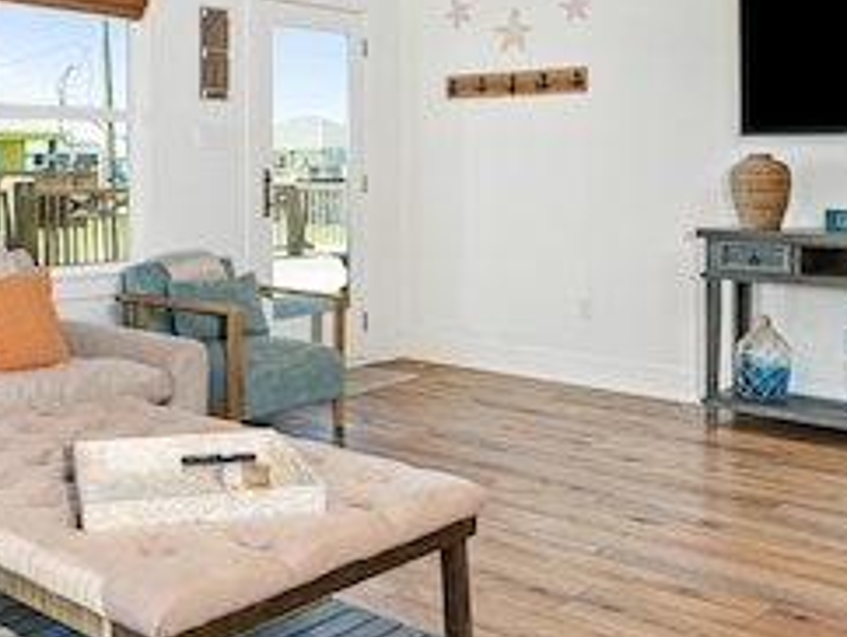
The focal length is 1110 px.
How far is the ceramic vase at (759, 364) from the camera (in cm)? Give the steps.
Endpoints: (762, 314), (762, 402)
Actual size ≈ 37.5 cm
Size in the image = 402 − 314 = 88 px
Distance = focal length × actual size ÷ size in the image = 1110 × 37.5 ÷ 88 = 473.0 cm
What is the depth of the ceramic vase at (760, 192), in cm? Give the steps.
Endpoints: (760, 152), (760, 231)
Actual size ≈ 34.0 cm
Size in the image = 231 − 152 = 79 px
Distance = focal length × actual size ÷ size in the image = 1110 × 34.0 ÷ 79 = 477.7 cm
